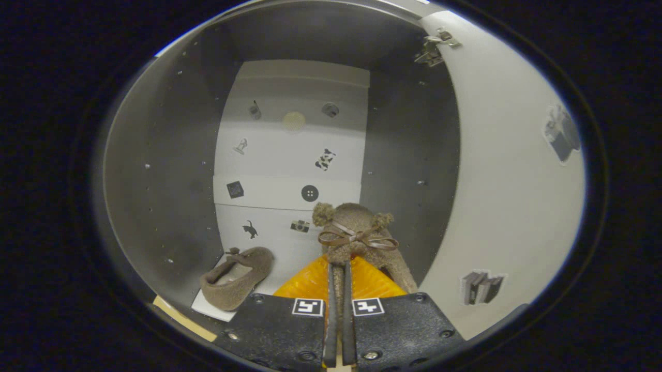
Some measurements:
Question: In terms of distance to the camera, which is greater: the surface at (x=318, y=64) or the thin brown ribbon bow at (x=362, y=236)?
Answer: the surface at (x=318, y=64)

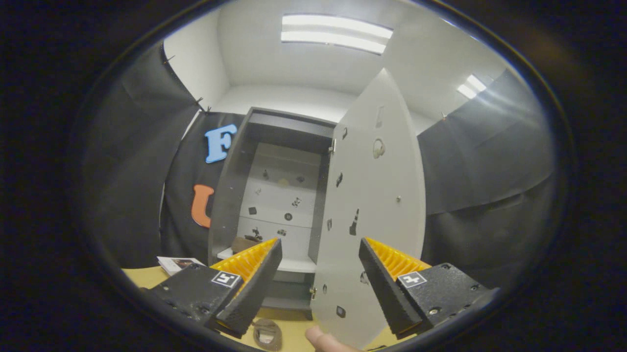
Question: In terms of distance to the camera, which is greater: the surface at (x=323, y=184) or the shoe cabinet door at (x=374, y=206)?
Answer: the surface at (x=323, y=184)

